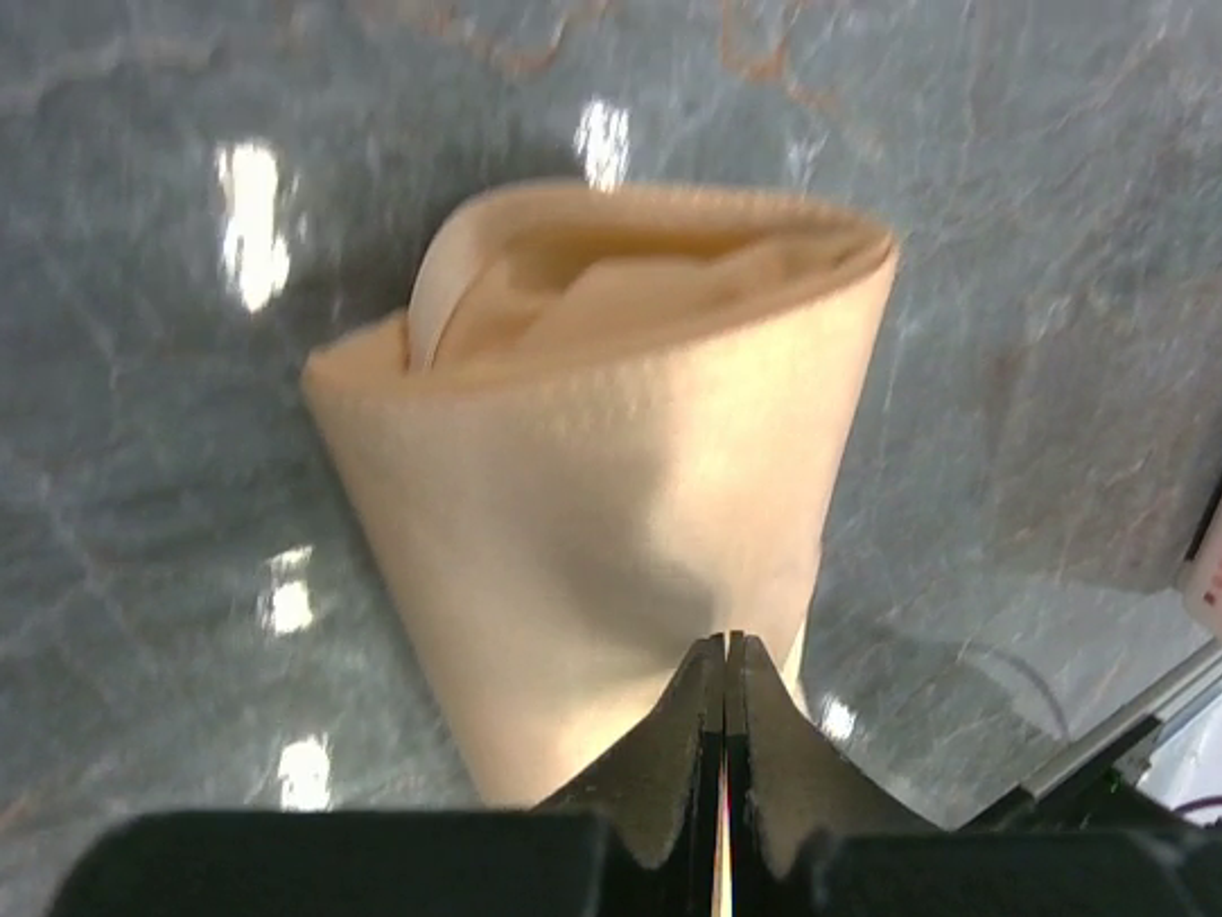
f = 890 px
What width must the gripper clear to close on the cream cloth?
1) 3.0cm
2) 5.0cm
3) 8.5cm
3
